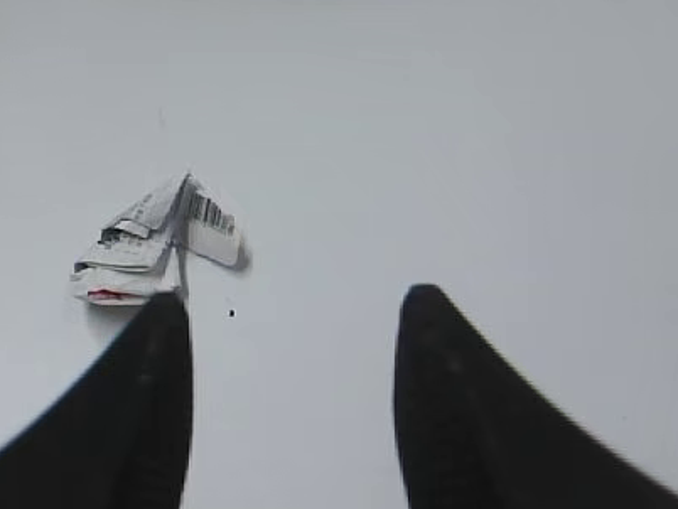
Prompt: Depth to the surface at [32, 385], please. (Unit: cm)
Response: Around 34.1cm.

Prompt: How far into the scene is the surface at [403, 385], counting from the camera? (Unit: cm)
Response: Roughly 11.6cm from the viewpoint.

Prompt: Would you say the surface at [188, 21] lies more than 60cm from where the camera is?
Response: no

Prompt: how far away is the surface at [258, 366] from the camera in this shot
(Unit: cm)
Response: Around 35.2cm.

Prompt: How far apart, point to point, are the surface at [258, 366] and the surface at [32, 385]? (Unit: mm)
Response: My estimate is 92mm.

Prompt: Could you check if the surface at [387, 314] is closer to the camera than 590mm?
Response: yes

